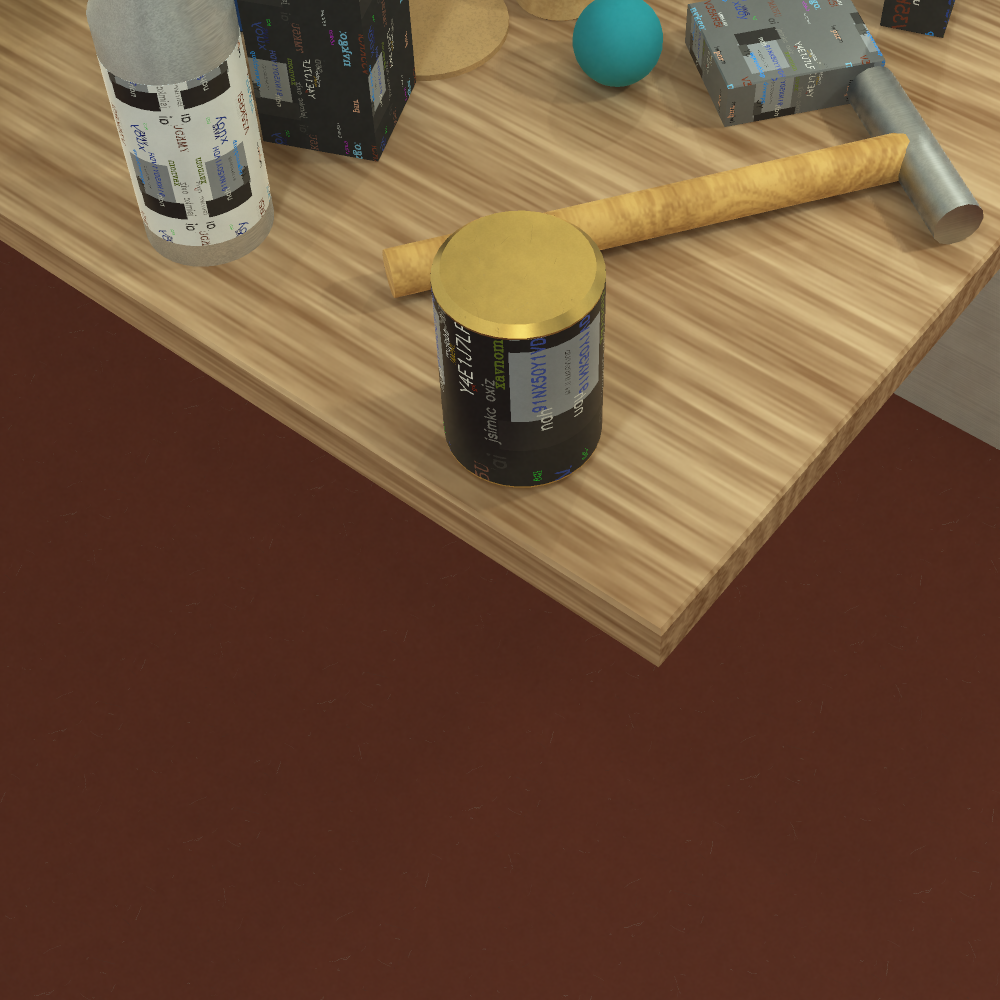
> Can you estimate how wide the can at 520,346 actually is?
7.1 centimeters
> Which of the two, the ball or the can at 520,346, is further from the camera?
the ball
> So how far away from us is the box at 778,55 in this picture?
91.4 centimeters
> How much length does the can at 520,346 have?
12.6 centimeters
